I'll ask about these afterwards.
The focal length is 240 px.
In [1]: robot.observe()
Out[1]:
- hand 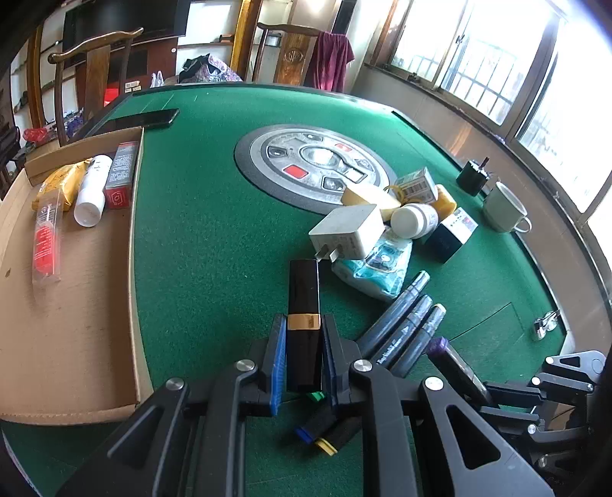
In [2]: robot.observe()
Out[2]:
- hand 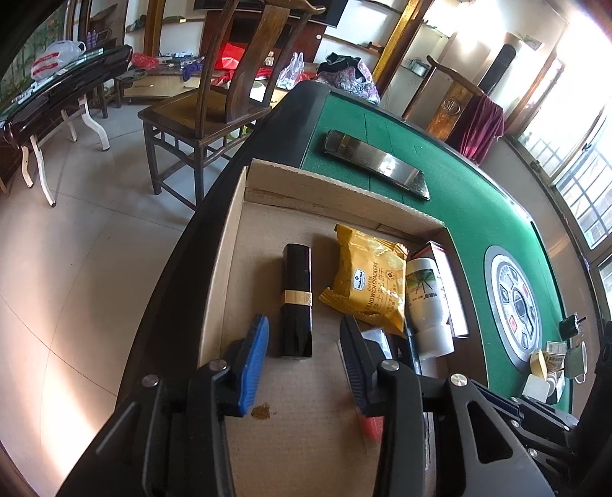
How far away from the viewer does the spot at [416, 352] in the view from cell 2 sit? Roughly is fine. 144 millimeters or so.
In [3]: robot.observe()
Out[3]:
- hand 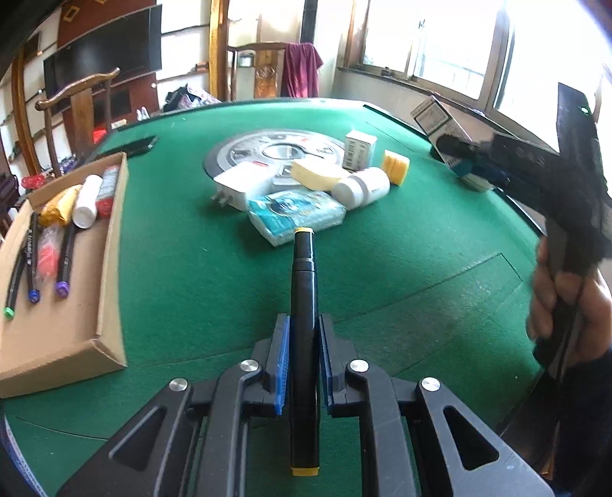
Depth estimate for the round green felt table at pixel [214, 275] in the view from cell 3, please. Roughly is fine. About 167 millimeters from the camera.
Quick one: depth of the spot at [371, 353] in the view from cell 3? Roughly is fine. That's 136 millimeters.
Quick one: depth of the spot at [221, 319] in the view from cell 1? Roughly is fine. 143 millimeters, roughly.
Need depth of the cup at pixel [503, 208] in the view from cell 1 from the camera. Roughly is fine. It's 291 millimeters away.
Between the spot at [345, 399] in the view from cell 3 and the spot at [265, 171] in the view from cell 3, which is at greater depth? Probably the spot at [265, 171] in the view from cell 3.
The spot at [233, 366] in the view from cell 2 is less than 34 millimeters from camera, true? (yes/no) No
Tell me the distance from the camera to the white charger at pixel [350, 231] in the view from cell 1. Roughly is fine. Approximately 157 millimeters.
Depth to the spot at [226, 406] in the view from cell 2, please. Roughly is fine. About 62 millimeters.
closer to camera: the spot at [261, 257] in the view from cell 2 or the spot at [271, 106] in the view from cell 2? The spot at [261, 257] in the view from cell 2 is nearer the lens.
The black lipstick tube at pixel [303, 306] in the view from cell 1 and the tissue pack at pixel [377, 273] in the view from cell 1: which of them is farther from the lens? The tissue pack lies farther out.
